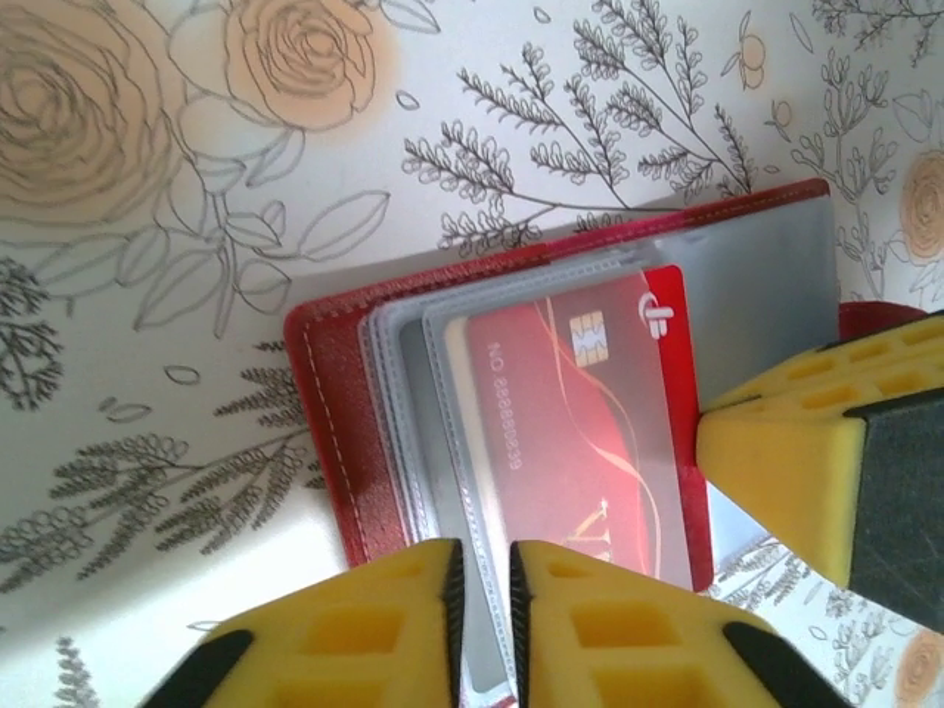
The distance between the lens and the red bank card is 0.124 metres.
